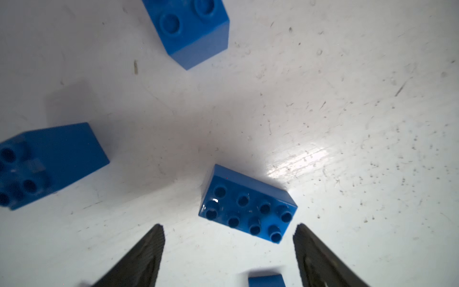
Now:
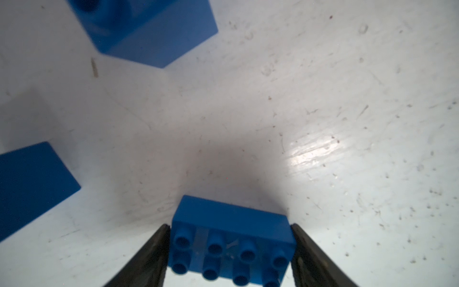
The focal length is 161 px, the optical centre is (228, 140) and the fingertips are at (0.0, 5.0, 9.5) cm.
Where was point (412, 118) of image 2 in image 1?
[353, 111]
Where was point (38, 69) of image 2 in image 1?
[90, 66]
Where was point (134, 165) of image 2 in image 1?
[157, 143]
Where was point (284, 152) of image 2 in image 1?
[271, 134]
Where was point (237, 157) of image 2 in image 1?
[237, 137]
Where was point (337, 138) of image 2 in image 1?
[307, 124]
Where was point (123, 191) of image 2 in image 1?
[146, 165]
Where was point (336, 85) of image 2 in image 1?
[304, 87]
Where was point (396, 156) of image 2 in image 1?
[346, 138]
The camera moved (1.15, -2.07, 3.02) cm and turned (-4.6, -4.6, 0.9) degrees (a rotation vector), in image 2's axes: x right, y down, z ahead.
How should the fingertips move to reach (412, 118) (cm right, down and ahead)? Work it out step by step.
In image 1: (353, 111)
Lens distortion: small
Without the rotation = (353, 111) rotated by (4.6, 4.6, -0.9) degrees = (377, 93)
Disparity in x = 377 − 412 = -35 px
Pixels from centre = 377 − 228 = 149 px
Depth = (focal length × move right − pixels from centre × move ahead) / disparity = (161 × 1.15 − 149 × 3.02) / (-35) = (185.15 − 449.98) / (-35) = -264.83 / (-35) = 7.6 cm
Right of the camera = (x − centre x) × depth / focal length = (412 − 228) × 7.6 / 161 = 8.7 cm
Down from the camera = (y − centre y) × depth / focal length = (118 − 140) × 7.6 / 161 = -1.0 cm
From the fingertips = (right, down, depth) − fingertips = (8.7, -1.0, 7.6) − (0.0, 5.0, 9.5) = (8.7, -6.0, -1.9) cm
Between the fingers? no
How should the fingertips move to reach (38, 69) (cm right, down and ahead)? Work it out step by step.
In image 1: (90, 66)
Lens distortion: small
Without the rotation = (90, 66) rotated by (4.6, 4.6, -0.9) degrees = (105, 57)
Disparity in x = 105 − 38 = 67 px
Pixels from centre = 105 − 228 = -123 px
Depth = (focal length × move right − pixels from centre × move ahead) / disparity = (161 × 1.15 − (-123) × 3.02) / 67 = (185.15 − (-371.46)) / 67 = 556.61 / 67 = 8.3 cm
Right of the camera ≈ -9.8 cm
Down from the camera ≈ -3.4 cm
From the fingertips = (right, down, depth) − fingertips = (-9.8, -3.4, 8.3) − (0.0, 5.0, 9.5) = (-9.8, -8.4, -1.2) cm
Between the fingers? no
